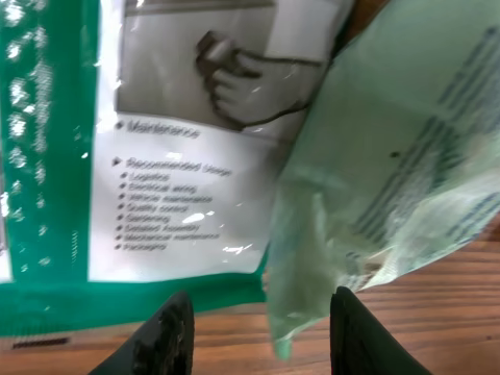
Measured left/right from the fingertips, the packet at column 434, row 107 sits 4.0 centimetres to the right.
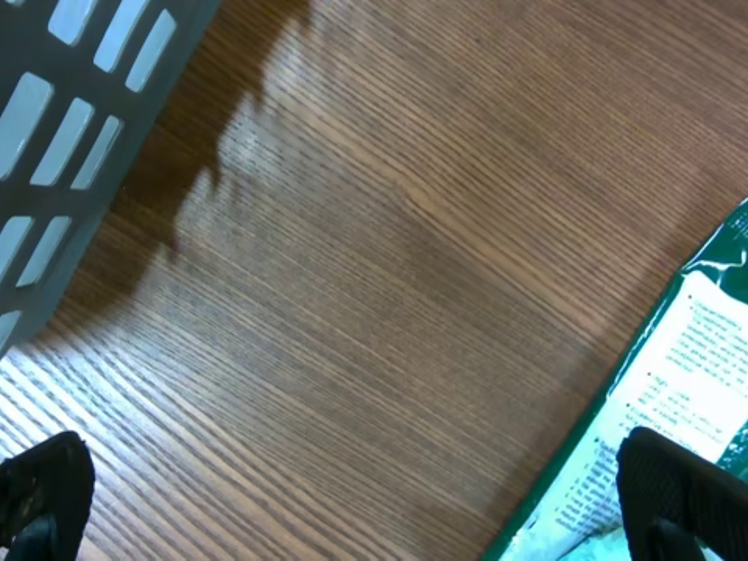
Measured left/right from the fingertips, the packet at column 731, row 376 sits 14.6 centimetres to the right.
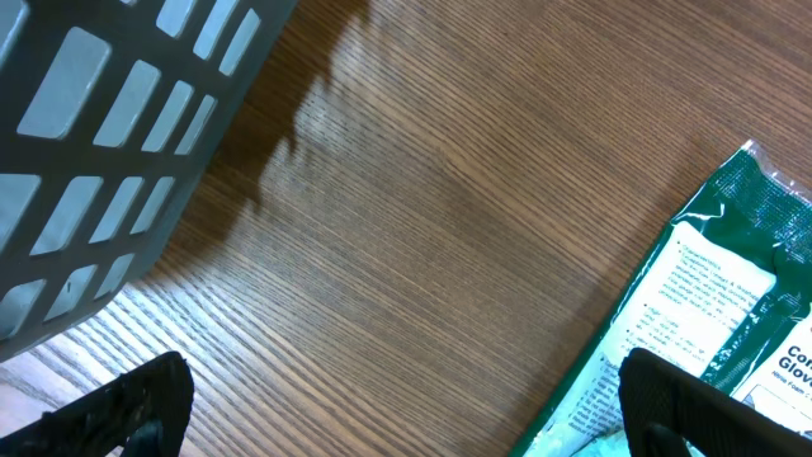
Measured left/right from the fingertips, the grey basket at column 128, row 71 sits 8.4 centimetres to the left.
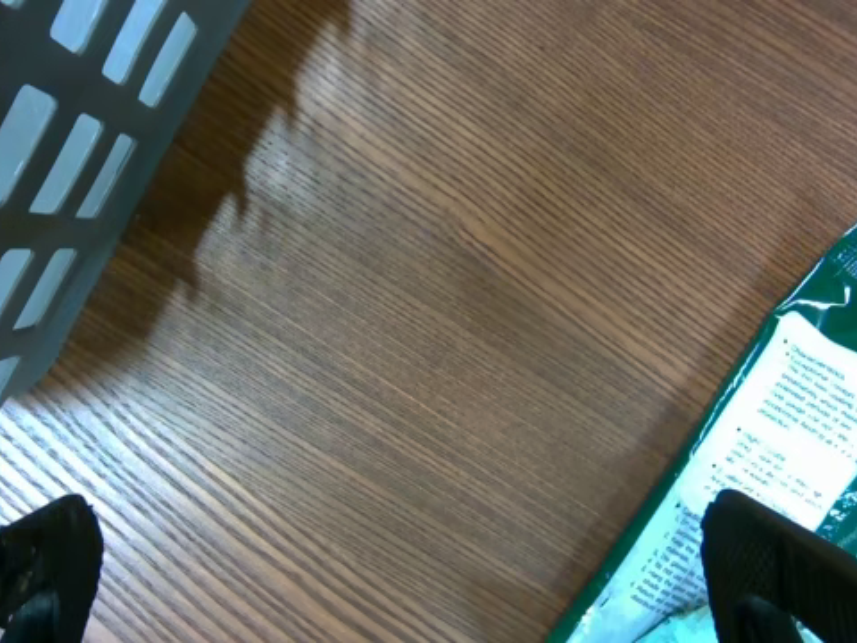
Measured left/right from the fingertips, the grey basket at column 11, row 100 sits 8.4 centimetres to the left.
